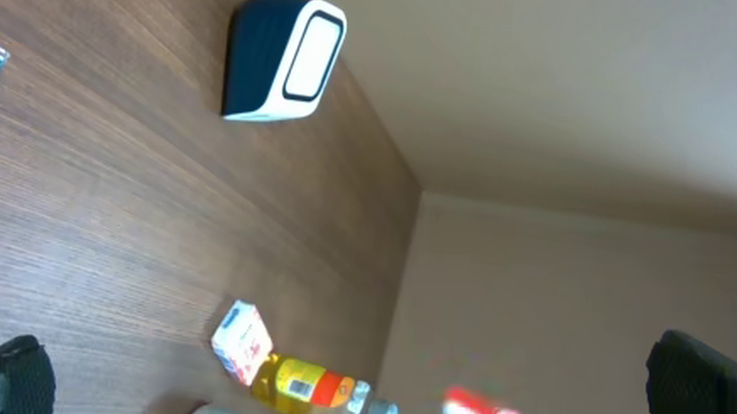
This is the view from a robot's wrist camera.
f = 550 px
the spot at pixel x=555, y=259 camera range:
1.04 metres.
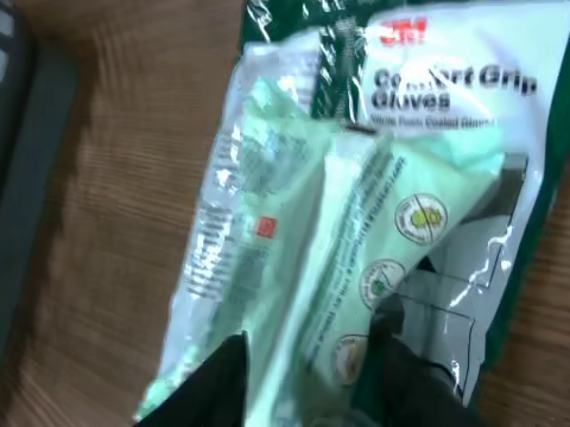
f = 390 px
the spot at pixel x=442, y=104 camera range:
0.11 metres.
